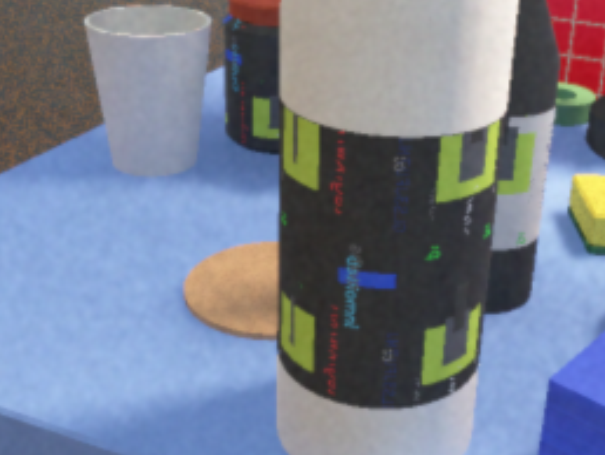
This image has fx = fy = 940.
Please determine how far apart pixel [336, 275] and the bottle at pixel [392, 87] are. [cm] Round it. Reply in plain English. approx 8 centimetres
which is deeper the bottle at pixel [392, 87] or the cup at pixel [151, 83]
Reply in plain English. The cup is deeper.
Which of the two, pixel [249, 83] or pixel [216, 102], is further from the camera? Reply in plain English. I'd go with pixel [216, 102].
